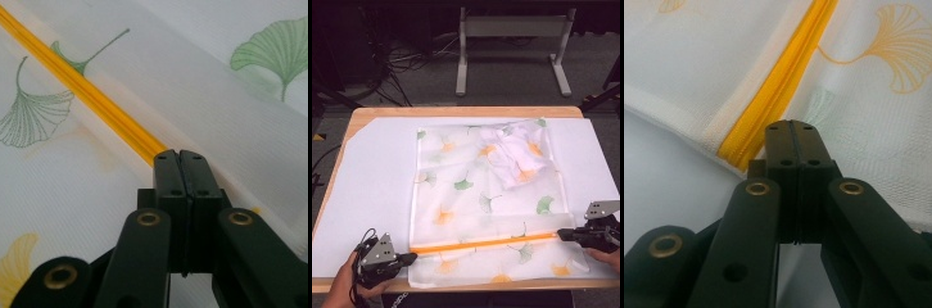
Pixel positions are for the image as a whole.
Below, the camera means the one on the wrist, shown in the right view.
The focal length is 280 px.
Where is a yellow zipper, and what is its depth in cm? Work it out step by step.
Location: (779, 80)
Opposite edges: (769, 72), (795, 89)
Size in pixels = √((795 − 769)² + (89 − 72)²) = 31 px
True size ≈ 1.3 cm
Depth = focal length × true size / size in pixels = 280 × 1.3 / 31 = 11.7 cm
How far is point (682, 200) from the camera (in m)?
0.103
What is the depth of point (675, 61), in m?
0.125
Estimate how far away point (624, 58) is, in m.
0.123
